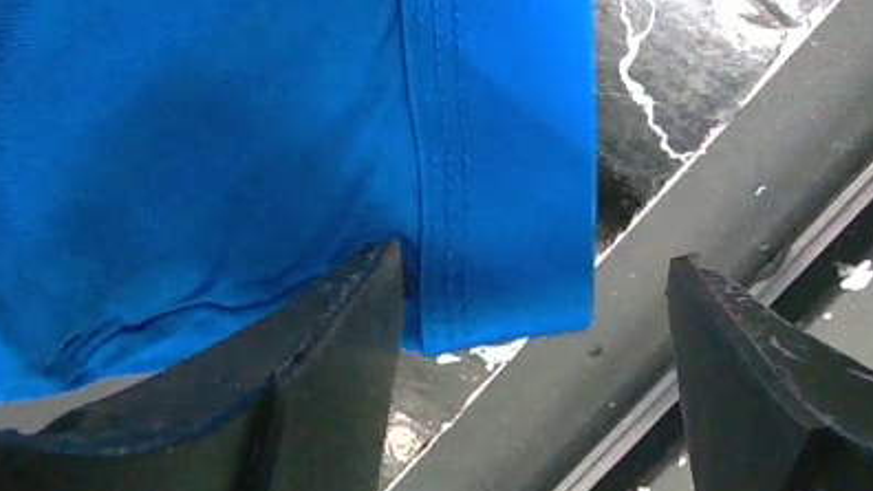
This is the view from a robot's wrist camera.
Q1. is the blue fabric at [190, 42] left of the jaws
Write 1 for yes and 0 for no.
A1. 1

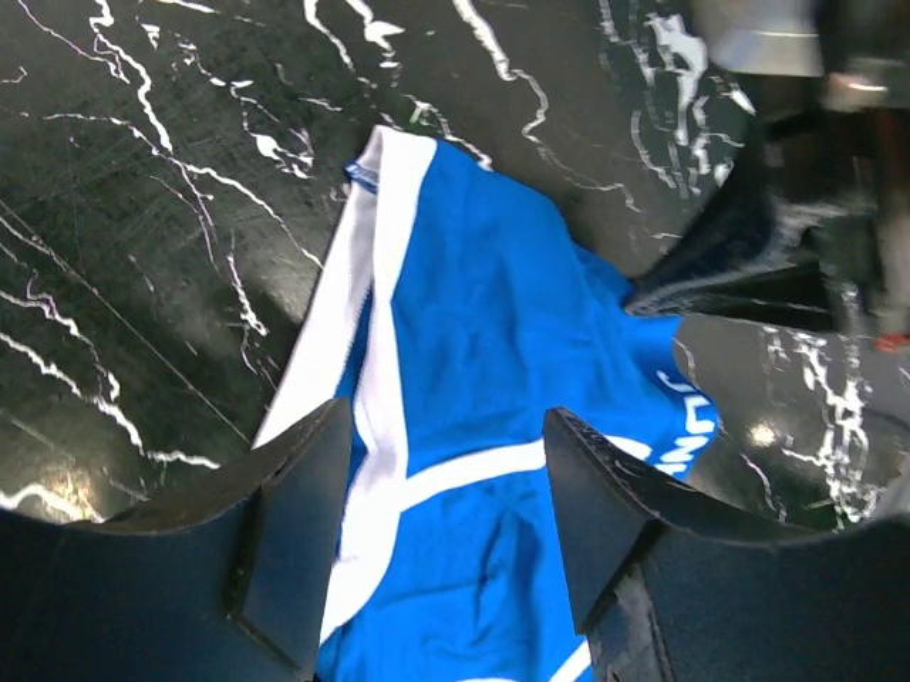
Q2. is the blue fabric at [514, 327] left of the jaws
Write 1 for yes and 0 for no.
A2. 0

